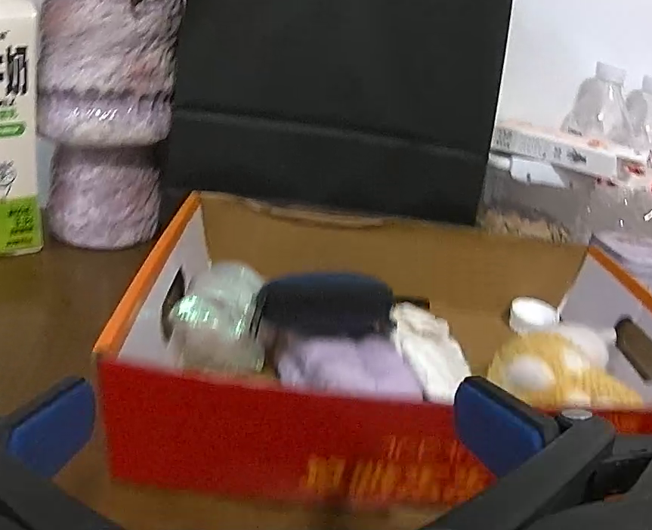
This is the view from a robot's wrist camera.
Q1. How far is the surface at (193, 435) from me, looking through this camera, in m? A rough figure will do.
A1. 0.22 m.

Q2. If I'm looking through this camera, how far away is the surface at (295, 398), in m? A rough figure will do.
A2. 0.21 m.

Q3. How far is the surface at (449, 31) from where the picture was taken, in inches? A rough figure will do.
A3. 16 in.

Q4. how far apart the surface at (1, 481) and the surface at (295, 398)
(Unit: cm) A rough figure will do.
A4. 15 cm.

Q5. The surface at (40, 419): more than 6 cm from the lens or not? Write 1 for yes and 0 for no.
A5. 1

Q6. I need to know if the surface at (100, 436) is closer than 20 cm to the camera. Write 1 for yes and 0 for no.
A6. 0

